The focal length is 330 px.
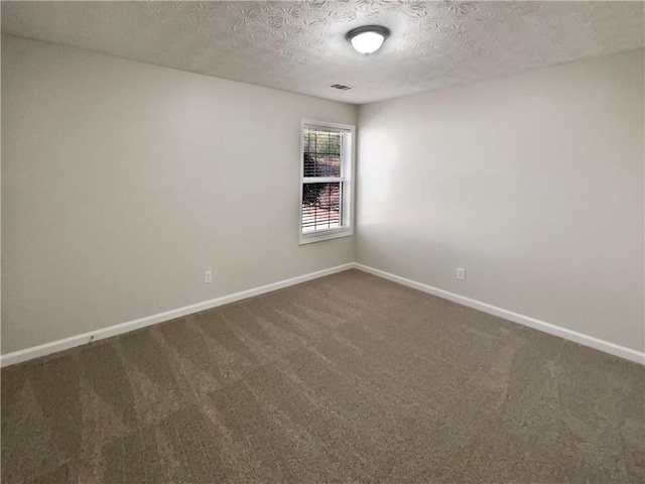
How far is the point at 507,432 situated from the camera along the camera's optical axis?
1.88 metres

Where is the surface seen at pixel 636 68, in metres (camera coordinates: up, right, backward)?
(1.26, 2.28, -2.40)

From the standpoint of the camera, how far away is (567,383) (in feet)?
7.58

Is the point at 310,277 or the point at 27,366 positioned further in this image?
the point at 310,277

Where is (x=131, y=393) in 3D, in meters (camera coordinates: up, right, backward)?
(-0.99, -1.24, -2.15)

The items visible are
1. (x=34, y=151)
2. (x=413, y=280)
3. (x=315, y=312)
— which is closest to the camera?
(x=34, y=151)

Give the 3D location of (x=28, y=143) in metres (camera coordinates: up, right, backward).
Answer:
(0.71, -2.11, -2.37)

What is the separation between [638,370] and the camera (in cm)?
246

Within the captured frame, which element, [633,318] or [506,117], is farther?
[506,117]

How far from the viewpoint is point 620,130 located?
2508 mm

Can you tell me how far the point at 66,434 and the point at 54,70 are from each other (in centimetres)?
245

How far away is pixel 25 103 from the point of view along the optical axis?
233 centimetres

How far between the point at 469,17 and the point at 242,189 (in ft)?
8.17

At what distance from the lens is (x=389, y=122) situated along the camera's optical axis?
13.7 ft

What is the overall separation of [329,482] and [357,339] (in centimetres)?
140

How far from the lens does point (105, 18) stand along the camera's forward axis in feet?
6.49

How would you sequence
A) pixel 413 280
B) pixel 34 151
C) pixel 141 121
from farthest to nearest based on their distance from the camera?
pixel 413 280 → pixel 141 121 → pixel 34 151

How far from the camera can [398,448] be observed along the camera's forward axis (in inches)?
69.0

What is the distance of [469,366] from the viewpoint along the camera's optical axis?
250cm

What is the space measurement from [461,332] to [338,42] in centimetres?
261

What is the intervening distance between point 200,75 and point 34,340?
8.58 ft

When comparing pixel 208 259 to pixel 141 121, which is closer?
pixel 141 121

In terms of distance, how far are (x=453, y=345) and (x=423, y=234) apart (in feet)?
5.02
